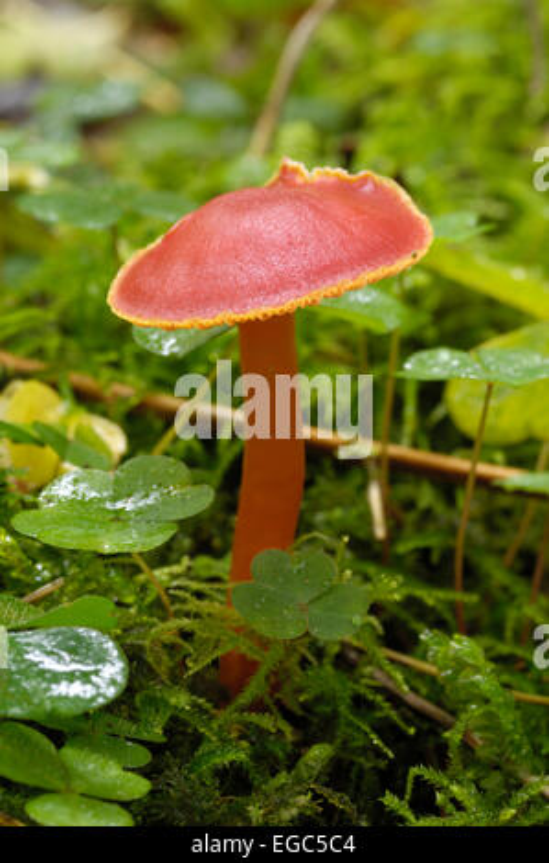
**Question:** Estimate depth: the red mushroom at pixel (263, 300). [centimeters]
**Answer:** Its depth is about 13.5 cm.

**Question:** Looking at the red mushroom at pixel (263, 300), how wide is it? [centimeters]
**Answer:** I'd estimate 3.3 cm.

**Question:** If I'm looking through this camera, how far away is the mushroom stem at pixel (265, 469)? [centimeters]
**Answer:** That's 15.6 cm.

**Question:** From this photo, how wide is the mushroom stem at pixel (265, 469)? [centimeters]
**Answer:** My estimate is 0.7 cm.

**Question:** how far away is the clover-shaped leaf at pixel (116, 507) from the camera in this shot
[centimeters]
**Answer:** The camera is 15.2 cm from the clover-shaped leaf at pixel (116, 507).

